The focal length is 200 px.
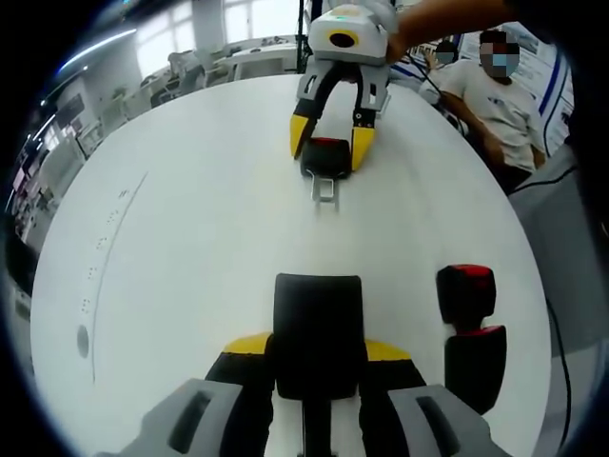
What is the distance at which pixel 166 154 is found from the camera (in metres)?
0.238

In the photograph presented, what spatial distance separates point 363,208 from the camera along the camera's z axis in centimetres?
18.4

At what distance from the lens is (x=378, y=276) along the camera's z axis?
0.152 metres

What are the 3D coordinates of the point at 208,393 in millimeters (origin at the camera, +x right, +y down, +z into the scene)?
(-38, 53, 51)

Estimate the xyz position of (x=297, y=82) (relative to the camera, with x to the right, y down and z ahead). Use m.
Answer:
(-0.043, -0.418, 0.390)

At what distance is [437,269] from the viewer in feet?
0.508

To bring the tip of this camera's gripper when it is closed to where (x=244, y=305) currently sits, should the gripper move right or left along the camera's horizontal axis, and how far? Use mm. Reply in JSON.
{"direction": "left", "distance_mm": 55}

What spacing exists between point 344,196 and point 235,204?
107 mm

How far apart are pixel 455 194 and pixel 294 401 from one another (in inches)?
10.72

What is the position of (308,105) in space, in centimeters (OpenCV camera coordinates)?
(-0.6, -15.3, 18.0)

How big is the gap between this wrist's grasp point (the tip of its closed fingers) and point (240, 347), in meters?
0.050

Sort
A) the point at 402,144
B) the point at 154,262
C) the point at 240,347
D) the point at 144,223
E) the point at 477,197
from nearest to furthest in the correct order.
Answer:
the point at 240,347, the point at 154,262, the point at 144,223, the point at 477,197, the point at 402,144

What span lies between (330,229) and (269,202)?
64 mm

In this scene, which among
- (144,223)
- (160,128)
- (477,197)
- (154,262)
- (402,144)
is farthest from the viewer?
(160,128)

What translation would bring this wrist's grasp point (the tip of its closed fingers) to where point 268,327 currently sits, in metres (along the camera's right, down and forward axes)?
(-0.035, -0.001, 0.016)

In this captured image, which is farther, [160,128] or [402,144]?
[160,128]

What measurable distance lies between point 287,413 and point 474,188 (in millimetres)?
337

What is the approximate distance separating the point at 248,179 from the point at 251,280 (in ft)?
0.371

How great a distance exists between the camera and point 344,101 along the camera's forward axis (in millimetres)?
320

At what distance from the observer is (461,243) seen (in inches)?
6.67

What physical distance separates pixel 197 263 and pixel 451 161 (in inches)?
14.05

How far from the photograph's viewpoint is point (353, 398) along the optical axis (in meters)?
0.107

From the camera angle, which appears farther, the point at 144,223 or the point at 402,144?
the point at 402,144

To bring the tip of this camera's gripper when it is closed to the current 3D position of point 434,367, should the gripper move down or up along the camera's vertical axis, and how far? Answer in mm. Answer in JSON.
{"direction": "down", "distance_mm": 35}

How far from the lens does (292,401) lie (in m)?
0.106

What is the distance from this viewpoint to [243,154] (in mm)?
224

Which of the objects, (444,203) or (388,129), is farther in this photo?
(388,129)
